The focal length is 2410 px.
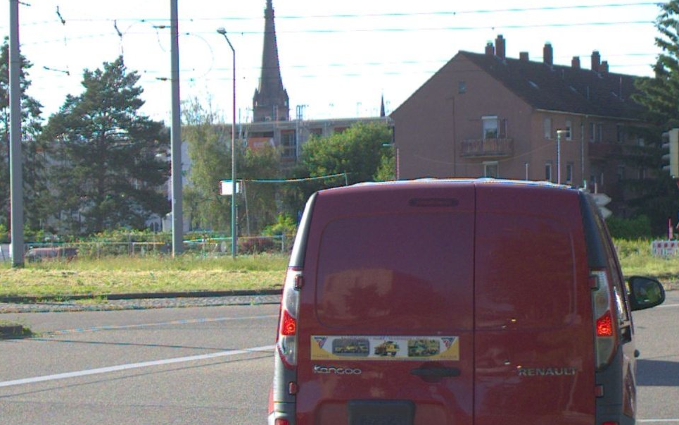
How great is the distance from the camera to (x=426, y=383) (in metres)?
10.9

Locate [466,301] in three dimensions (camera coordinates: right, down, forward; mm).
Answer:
(574, 395, 10838)

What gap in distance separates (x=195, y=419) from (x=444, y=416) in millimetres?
8057

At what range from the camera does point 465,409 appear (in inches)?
427

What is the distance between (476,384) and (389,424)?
44 cm

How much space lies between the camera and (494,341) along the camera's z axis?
10834 millimetres

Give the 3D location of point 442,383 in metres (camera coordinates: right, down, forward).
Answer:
(0.46, 0.76, 10.81)

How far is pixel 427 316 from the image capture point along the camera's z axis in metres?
10.9

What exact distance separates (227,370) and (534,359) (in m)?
13.7

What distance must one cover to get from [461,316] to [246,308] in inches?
1062

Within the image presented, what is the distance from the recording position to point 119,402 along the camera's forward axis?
2022 cm

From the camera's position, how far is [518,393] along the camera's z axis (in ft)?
35.3

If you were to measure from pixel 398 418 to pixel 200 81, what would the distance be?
61302 mm

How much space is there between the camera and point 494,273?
35.6ft

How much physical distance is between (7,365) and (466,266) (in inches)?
582

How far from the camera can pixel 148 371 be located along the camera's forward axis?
2430cm

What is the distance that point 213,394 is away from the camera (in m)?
21.3

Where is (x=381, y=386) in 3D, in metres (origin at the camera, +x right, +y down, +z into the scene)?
(0.19, 0.78, 10.91)
